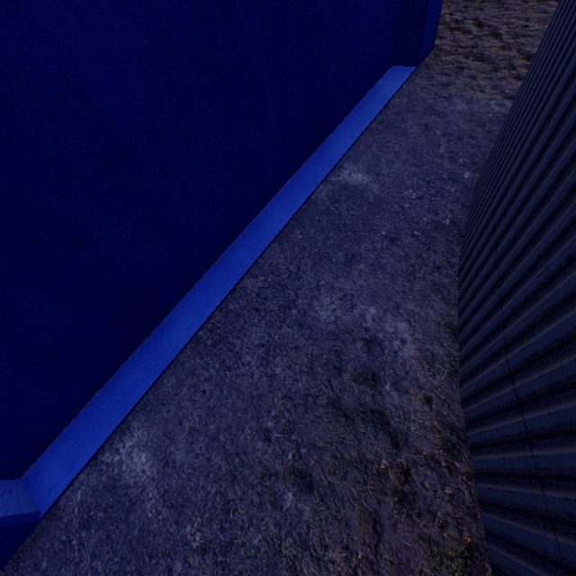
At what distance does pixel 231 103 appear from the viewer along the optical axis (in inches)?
126

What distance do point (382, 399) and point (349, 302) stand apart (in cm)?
112

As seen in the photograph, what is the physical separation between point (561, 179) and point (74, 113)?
3.23 metres

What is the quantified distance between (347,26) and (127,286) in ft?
16.1

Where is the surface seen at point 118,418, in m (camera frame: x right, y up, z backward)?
(-1.84, -1.41, -3.13)

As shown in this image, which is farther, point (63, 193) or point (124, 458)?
point (124, 458)

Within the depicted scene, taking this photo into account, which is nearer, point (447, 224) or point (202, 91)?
point (202, 91)

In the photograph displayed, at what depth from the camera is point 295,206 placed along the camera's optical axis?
14.4 ft

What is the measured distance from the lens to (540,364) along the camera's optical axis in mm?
1600

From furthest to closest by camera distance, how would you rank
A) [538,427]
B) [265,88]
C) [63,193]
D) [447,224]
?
[447,224] > [265,88] > [63,193] > [538,427]

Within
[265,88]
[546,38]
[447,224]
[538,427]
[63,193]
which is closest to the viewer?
[538,427]

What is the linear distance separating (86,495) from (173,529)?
99 cm

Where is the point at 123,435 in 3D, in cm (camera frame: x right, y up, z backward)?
(-175, -157, -307)

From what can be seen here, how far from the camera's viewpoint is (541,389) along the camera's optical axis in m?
1.59

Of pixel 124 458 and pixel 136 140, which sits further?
pixel 124 458

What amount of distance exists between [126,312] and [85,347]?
0.51m

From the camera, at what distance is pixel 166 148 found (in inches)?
110

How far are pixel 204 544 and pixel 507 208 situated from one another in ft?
12.3

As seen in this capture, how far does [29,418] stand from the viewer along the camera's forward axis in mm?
2777

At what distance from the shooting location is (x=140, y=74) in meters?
2.37

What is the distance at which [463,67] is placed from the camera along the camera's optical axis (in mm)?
5766

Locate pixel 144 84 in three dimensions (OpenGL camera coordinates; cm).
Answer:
(-120, 171, -242)

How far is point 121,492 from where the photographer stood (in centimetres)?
278
